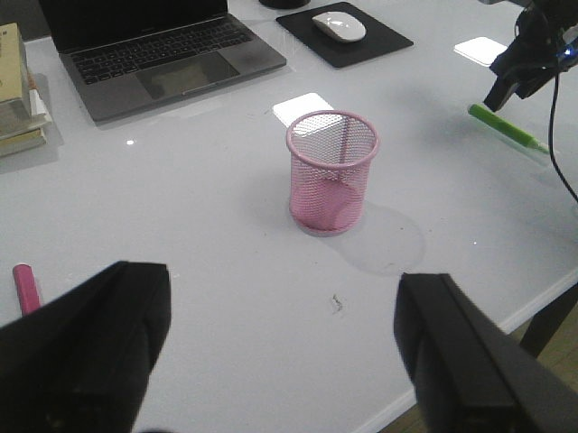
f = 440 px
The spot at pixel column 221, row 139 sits 58 cm from the camera.
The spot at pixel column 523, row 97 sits 54 cm from the camera.
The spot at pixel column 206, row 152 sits 56 cm from the camera.
